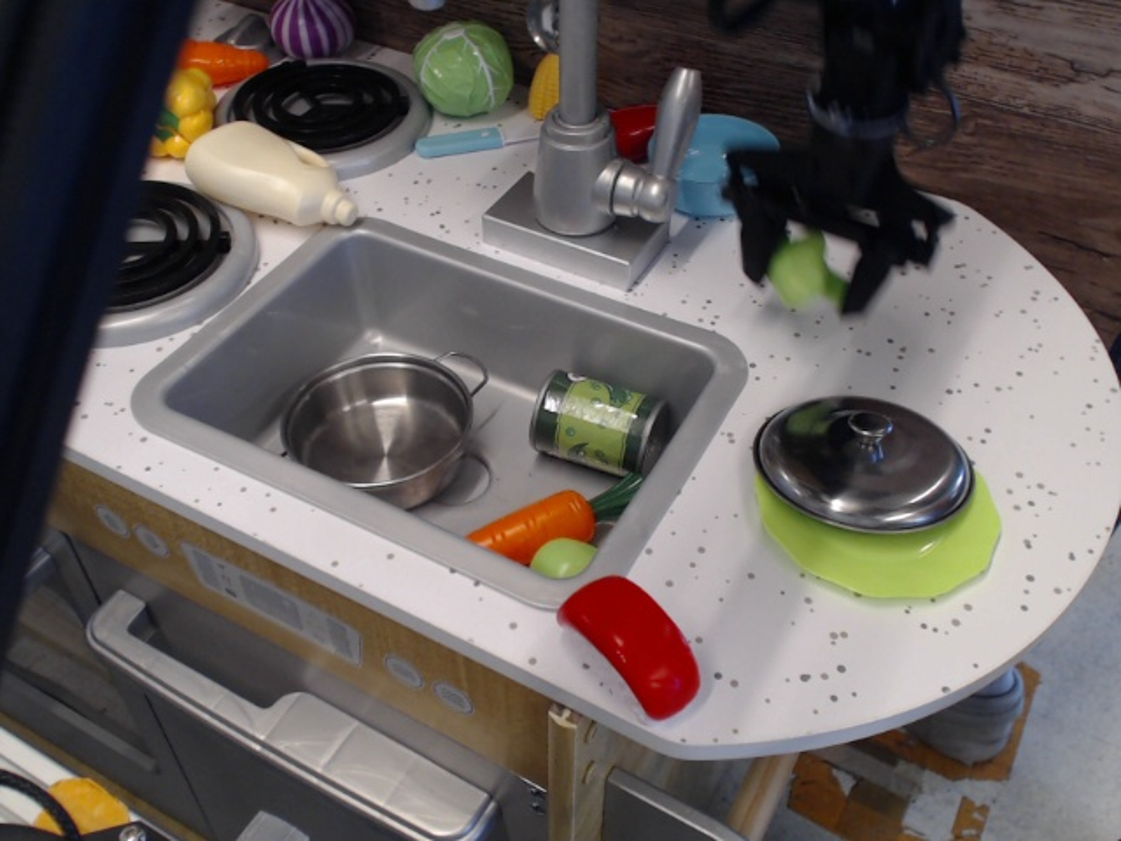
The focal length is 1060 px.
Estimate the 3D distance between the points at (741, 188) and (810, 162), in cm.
4.4
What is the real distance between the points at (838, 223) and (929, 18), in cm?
11.4
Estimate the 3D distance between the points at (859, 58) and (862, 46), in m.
0.005
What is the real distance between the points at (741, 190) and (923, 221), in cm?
8.3
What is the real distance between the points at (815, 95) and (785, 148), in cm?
5.0
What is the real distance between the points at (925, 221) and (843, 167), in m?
0.042
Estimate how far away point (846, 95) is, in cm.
41.5
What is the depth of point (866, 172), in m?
0.438
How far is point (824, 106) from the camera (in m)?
0.419
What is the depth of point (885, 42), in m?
0.388
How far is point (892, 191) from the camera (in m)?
0.456
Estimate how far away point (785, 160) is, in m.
0.467
